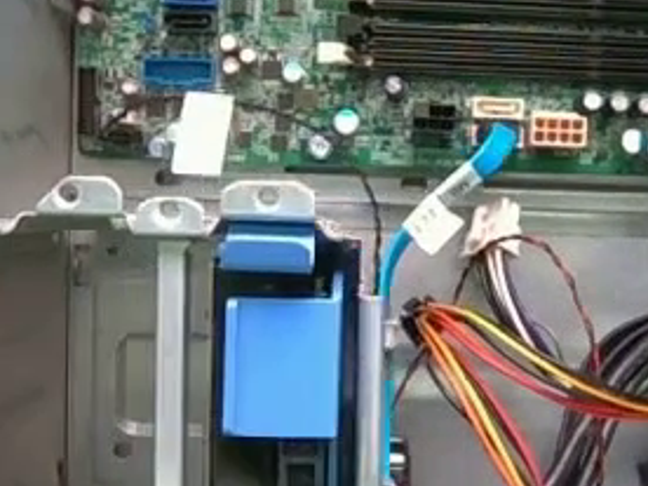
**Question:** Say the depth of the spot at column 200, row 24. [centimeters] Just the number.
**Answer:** 30.7

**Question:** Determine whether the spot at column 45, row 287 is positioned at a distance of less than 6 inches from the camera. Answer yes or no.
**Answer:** No.

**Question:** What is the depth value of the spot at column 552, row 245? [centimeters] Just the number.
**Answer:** 32.3

